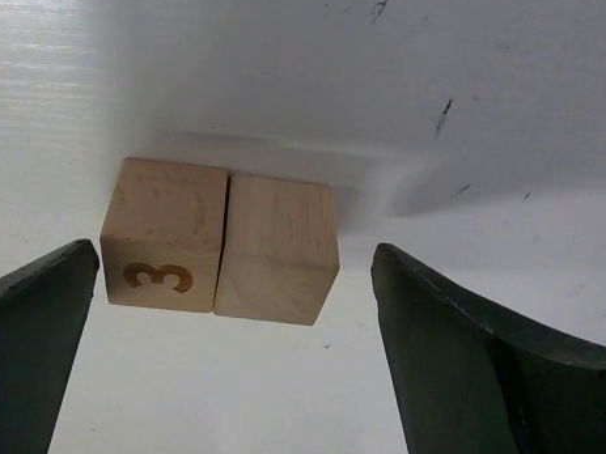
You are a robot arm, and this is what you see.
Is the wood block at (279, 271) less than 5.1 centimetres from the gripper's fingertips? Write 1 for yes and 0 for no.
1

